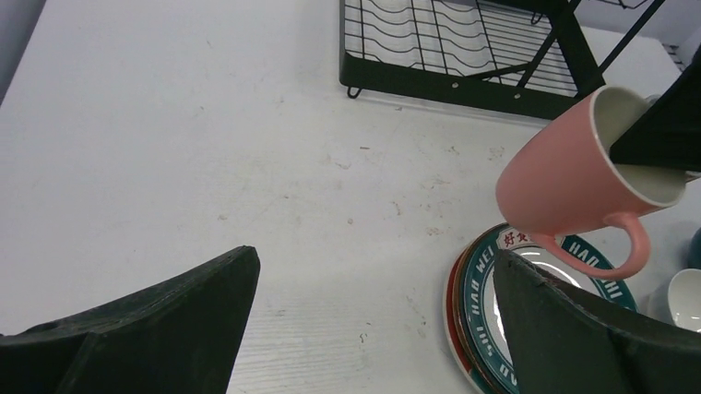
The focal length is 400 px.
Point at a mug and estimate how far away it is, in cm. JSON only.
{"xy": [568, 193], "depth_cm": 24.2}
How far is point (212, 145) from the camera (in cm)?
45.9
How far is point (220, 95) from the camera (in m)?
0.498
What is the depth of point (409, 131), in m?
0.549
